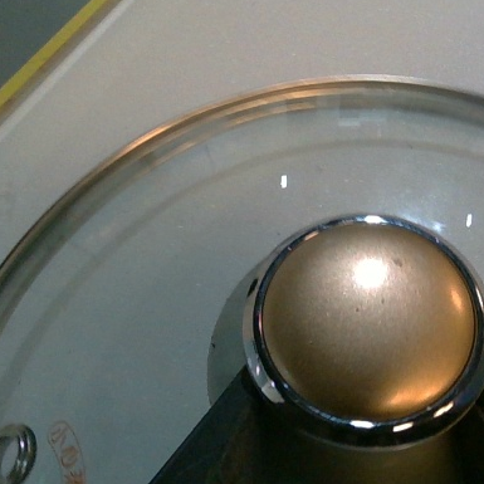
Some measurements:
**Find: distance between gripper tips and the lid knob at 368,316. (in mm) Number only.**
22

